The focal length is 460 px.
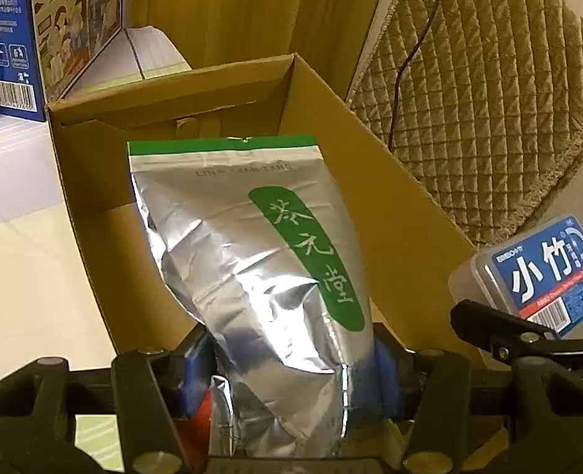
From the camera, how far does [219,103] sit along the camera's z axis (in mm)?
364

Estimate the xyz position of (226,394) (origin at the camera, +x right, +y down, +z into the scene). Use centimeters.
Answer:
(-1.9, 4.5, 12.7)

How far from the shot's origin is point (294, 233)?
0.141m

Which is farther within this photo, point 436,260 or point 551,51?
point 551,51

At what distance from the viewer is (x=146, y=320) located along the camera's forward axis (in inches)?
13.47

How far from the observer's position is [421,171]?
79.7cm

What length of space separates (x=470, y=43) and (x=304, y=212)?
2.090 ft

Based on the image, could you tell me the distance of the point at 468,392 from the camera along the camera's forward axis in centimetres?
8.2

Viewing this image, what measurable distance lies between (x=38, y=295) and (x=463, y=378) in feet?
1.132

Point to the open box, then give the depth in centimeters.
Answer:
(365,160), 33.9 centimeters

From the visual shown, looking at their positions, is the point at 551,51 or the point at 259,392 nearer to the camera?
the point at 259,392

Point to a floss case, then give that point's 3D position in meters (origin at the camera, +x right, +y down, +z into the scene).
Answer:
(546, 278), at (0.114, 0.019, 0.186)

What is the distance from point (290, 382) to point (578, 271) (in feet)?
0.519

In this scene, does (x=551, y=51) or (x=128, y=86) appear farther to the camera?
(x=551, y=51)

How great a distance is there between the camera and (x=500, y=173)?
2.192 feet

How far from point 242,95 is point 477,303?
0.264 meters

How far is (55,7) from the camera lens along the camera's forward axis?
387 millimetres

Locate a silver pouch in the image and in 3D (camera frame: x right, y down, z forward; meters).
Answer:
[260, 272], at (-0.009, 0.010, 0.131)

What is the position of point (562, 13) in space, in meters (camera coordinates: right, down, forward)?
(0.378, -0.306, 0.511)

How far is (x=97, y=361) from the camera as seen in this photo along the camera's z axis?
31.6 cm
